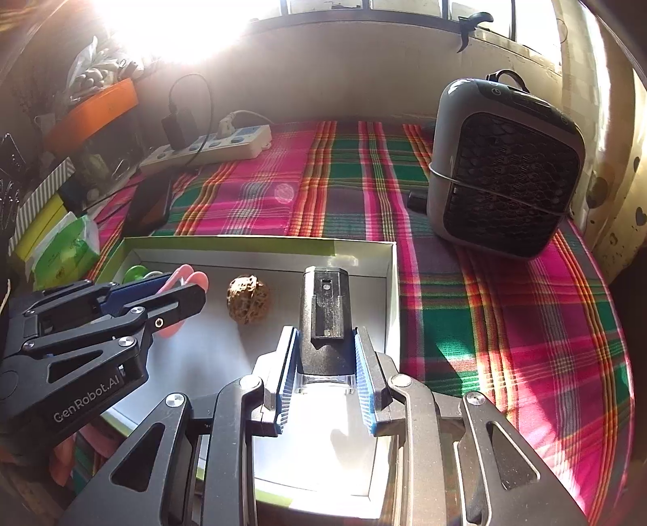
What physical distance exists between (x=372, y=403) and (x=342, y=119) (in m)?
0.450

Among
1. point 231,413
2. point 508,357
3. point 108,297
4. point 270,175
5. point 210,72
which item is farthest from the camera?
point 210,72

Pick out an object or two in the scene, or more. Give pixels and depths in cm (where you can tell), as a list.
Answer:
- wall (390, 291)
- dark grey metal block (326, 308): 11.7 cm
- nut (248, 300): 14.5 cm
- grey heater (506, 170): 11.8 cm

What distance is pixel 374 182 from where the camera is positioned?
25.3cm

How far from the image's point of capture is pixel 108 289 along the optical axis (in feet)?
0.353

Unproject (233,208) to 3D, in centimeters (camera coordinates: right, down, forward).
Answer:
(-9.2, -6.6, 24.2)

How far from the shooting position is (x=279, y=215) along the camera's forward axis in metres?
0.228

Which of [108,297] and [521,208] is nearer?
[108,297]

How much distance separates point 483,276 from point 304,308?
14.3cm

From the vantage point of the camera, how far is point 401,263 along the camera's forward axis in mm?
182

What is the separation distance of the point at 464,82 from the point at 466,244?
0.407 ft

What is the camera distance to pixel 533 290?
0.153 metres

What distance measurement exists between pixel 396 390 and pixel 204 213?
25.2 cm

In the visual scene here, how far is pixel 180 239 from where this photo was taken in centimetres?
17.4

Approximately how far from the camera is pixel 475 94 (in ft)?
0.317

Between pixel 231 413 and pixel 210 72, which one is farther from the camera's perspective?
pixel 210 72

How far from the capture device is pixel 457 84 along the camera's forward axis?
0.106 m

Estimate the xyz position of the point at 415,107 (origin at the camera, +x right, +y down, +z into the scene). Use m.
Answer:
(0.170, -0.300, 0.360)
